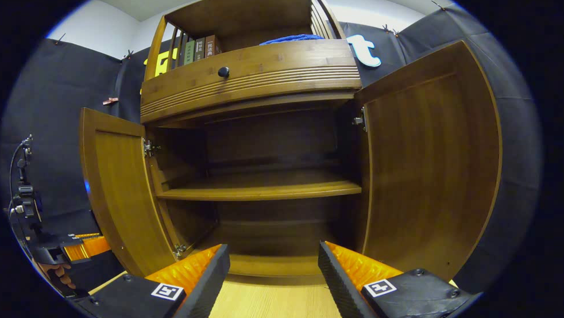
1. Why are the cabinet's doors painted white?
They aren't white; they're brown wood.
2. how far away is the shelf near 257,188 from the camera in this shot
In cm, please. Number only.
44.8
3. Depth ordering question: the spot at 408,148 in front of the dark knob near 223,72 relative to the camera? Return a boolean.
True
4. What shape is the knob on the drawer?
It's round.
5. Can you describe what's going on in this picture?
A wooden cabinet stands with both of its doors wide open, showing empty shelves inside, with a drawer above them and some books on top. Two gripper fingers with orange pads reach in from the bottom of the view. Dark cloth hangs on the walls around it, and part of another robotic device shows at the left.
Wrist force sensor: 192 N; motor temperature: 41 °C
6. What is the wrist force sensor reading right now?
It reads 192 N.
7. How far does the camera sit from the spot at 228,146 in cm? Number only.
73.5
